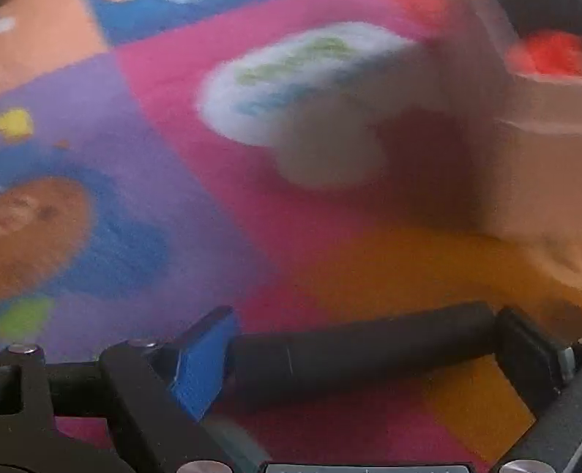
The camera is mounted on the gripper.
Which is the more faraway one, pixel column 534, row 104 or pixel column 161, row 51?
pixel column 161, row 51

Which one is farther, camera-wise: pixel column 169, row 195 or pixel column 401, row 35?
pixel column 401, row 35

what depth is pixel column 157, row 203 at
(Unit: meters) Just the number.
0.230

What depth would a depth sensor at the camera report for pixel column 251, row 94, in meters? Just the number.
0.289

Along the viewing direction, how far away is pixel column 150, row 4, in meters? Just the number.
0.319

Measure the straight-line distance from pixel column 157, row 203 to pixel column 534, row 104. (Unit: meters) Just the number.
0.154

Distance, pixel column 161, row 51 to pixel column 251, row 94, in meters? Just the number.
0.065

